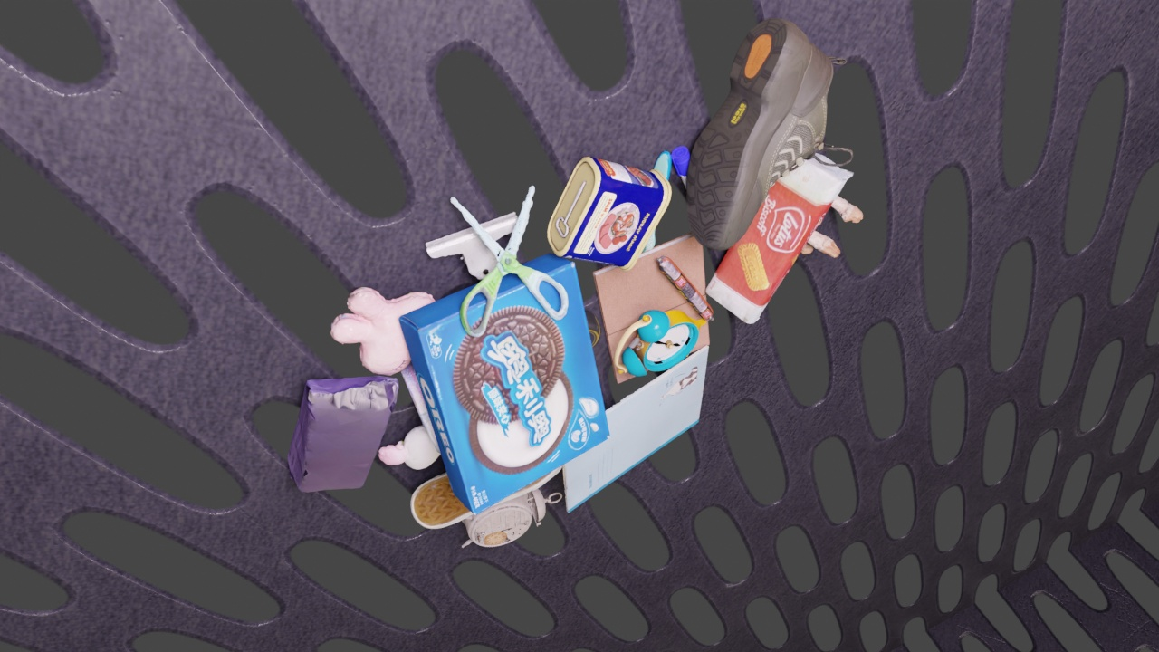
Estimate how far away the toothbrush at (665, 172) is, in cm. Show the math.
Edges: (666, 150), (643, 252)
Actual span across the view ~ 11.8 cm
Span in the image = sqrt((666 - 643)**2 + (252 - 150)**2) = 105 px
Focal length ~ 830 px
Depth = focal length * actual span / span in the image = 830 * 11.8 / 105 = 93.3 cm
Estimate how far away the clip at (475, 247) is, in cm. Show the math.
Edges: (425, 250), (518, 217)
Actual span across the view ~ 10.4 cm
Span in the image = sqrt((518 - 425)**2 + (250 - 217)**2) = 99 px
Depth = focal length * actual span / span in the image = 830 * 10.4 / 99 = 87.2 cm
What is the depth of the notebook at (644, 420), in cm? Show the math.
Edges: (708, 348), (567, 511)
Actual span across the view ~ 30.2 cm
Span in the image = sqrt((708 - 567)**2 + (511 - 348)**2) = 216 px
Depth = focal length * actual span / span in the image = 830 * 30.2 / 216 = 116.0 cm
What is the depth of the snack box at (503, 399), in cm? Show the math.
Edges: (460, 290), (523, 488)
Actual span across the view ~ 23.2 cm
Span in the image = sqrt((523 - 460)**2 + (488 - 290)**2) = 208 px
Depth = focal length * actual span / span in the image = 830 * 23.2 / 208 = 92.6 cm
